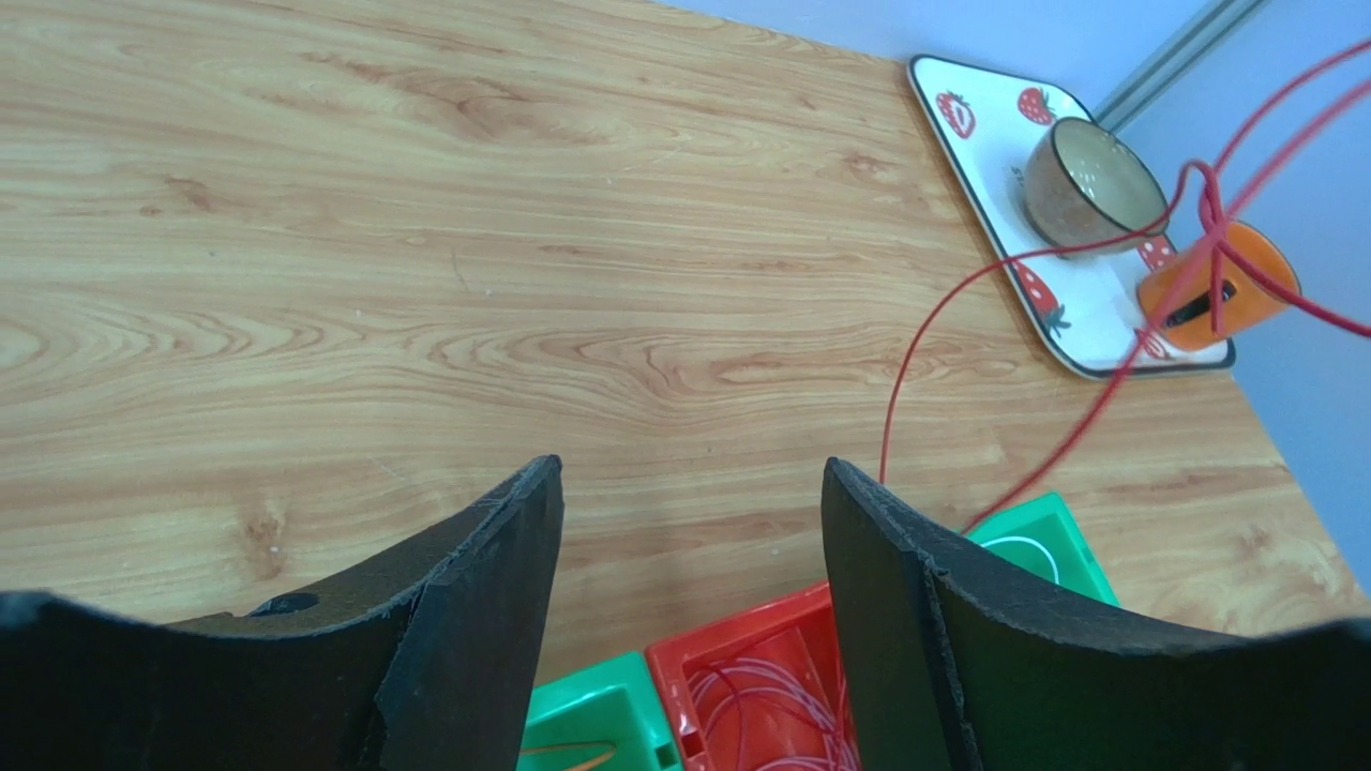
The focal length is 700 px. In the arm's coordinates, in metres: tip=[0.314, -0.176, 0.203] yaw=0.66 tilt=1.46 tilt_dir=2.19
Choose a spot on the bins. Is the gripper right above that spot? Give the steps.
Bins: pixel (763, 660)
Where the gripper would land: (524, 659)
Gap right in the image ≈ 0.113 m
Gap up in the image ≈ 0.009 m
Image right, in the arm's axes = (cos(yaw), sin(yaw)) = (cos(0.66), sin(0.66)) = (0.790, 0.613)
Image up, in the arm's axes = (-sin(yaw), cos(yaw)) = (-0.613, 0.790)
Move = gap right × image right + gap up × image up = 0.113 × (0.790, 0.613) + 0.009 × (-0.613, 0.790) = (0.084, 0.076) m
Target = tip + move = (0.314, -0.176) + (0.084, 0.076) = (0.398, -0.100) m
Length of the move = √(0.084² + 0.076²) = 0.113 m
Lined up (within 0.02 m)? 0.113 ≥ 0.02, so no
